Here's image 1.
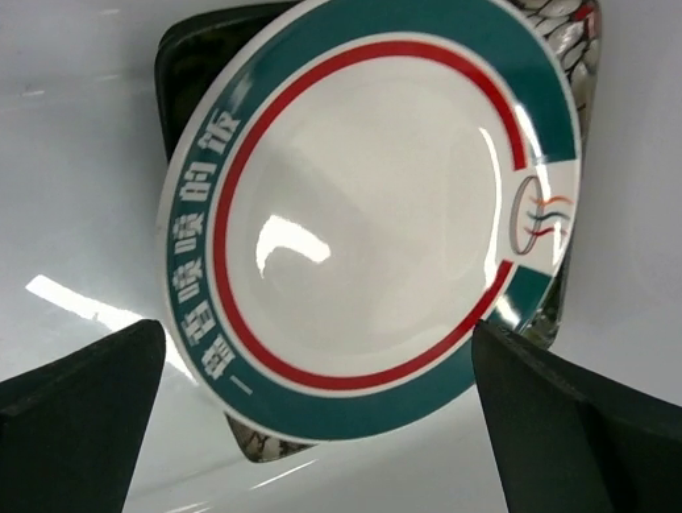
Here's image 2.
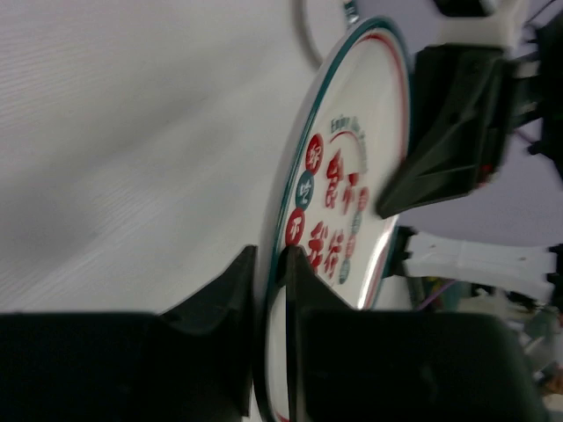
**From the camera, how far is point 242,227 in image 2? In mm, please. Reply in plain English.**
Looking through the camera, point 242,227 in image 2 is about 490 millimeters away.

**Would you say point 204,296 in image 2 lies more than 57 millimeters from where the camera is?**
yes

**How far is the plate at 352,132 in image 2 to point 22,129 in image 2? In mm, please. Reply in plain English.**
The actual distance between the plate at 352,132 in image 2 and point 22,129 in image 2 is close to 267 millimeters.

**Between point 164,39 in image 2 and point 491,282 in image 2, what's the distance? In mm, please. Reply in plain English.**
The distance of point 164,39 in image 2 from point 491,282 in image 2 is about 542 millimeters.

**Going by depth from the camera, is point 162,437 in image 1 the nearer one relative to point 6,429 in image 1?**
no

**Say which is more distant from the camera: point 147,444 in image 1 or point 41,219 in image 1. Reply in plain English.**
Between point 147,444 in image 1 and point 41,219 in image 1, the more distant from the lens is point 147,444 in image 1.

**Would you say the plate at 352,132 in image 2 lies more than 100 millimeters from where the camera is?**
yes

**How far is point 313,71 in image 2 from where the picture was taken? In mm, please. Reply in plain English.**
The estimated depth of point 313,71 in image 2 from the camera is 608 millimeters.

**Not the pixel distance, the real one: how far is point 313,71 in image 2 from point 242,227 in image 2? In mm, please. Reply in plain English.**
Straight-line distance, point 313,71 in image 2 to point 242,227 in image 2: 317 millimeters.

